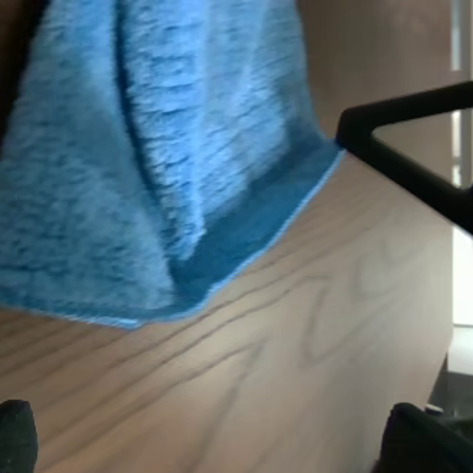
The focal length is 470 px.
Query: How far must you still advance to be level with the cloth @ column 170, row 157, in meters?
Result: Approx. 0.056 m.
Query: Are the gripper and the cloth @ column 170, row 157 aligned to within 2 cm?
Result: No.
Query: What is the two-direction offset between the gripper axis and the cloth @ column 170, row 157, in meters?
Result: Left: 0.008 m / up: 0.041 m.
